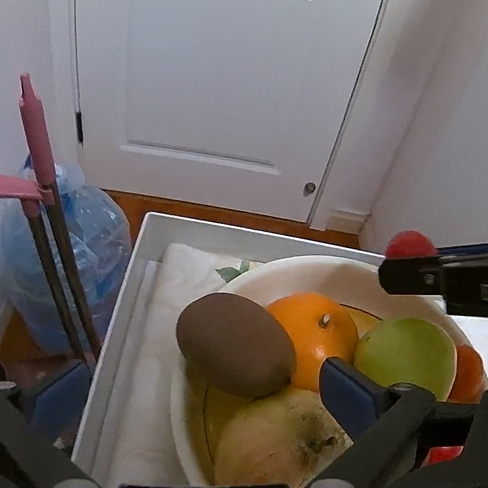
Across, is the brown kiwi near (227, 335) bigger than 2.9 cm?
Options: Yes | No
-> Yes
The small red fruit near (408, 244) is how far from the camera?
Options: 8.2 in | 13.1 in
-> 8.2 in
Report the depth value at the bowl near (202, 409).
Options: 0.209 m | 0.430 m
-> 0.209 m
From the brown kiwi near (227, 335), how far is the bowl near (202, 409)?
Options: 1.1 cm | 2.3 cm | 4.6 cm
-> 4.6 cm
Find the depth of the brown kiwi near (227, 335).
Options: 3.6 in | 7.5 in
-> 7.5 in
